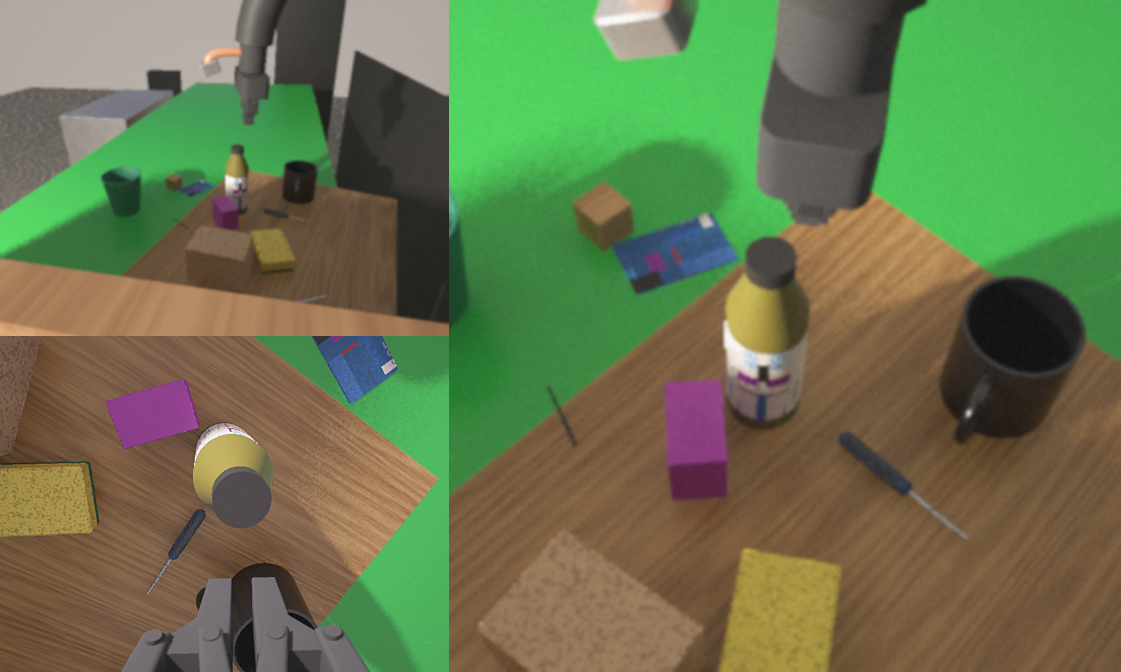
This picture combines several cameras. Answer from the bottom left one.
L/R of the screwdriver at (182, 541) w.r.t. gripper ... Left
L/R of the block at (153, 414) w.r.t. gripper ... Left
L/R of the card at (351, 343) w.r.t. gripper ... Right
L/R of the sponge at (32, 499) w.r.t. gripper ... Left
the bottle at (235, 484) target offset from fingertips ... Left by 0.003 m, up by 0.027 m and forward by 0.056 m
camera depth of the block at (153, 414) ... 0.250 m
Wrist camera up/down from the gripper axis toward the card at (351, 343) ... Up
